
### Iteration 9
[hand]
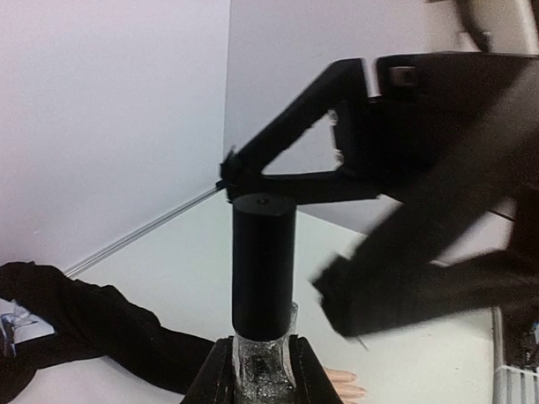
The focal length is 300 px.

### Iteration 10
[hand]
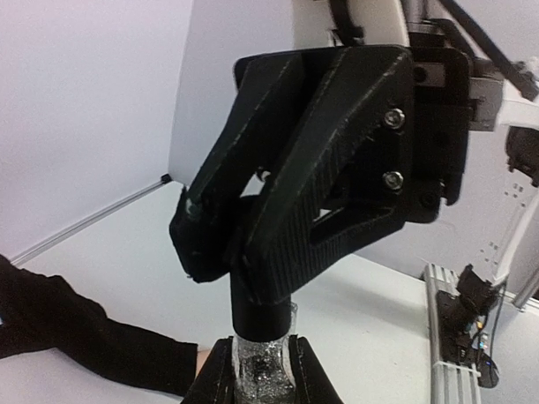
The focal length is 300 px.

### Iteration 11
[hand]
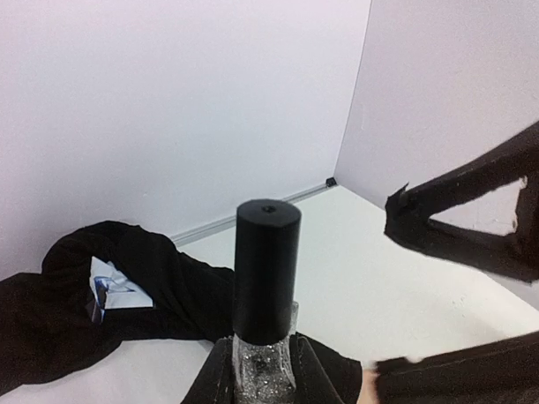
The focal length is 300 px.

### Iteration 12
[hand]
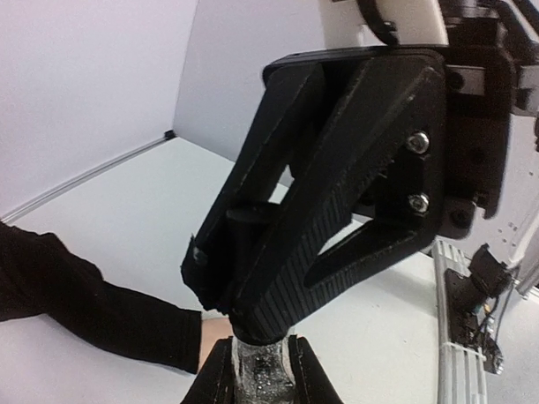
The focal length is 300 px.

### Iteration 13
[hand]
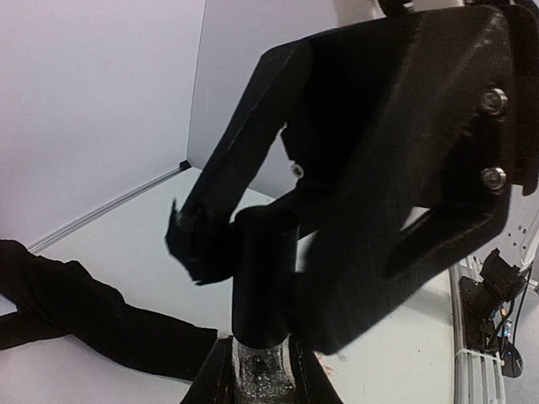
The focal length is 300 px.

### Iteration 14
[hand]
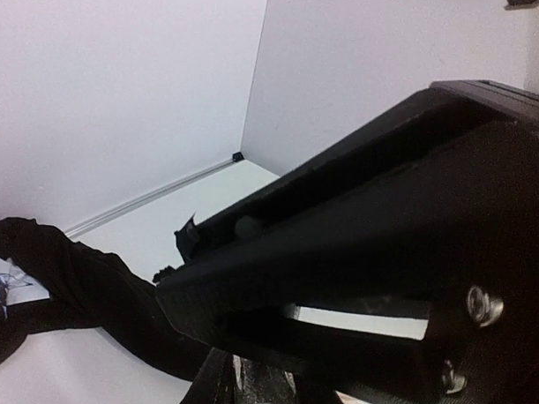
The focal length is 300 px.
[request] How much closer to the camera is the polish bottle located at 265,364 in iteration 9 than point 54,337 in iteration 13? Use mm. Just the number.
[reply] 228
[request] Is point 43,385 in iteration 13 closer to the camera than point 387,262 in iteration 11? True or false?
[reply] true
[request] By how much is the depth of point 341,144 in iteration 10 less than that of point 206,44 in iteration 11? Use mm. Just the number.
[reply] 350
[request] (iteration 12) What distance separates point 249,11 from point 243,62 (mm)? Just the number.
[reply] 121
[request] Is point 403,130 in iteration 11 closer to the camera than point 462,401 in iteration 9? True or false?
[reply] false
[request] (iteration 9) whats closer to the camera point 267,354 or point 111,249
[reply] point 267,354
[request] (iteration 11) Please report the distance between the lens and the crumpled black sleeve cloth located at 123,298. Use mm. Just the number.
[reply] 349
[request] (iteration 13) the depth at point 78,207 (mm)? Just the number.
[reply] 538
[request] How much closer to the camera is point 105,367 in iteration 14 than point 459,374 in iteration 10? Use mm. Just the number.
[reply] 96
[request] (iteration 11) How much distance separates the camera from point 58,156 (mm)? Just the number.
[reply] 344
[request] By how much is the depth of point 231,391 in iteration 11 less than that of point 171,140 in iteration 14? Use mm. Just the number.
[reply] 543
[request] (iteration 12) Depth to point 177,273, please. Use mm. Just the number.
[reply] 411
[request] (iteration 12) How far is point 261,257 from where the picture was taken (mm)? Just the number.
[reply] 67
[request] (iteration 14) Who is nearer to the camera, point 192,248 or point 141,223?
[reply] point 192,248
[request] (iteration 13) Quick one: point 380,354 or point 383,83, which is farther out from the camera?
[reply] point 380,354
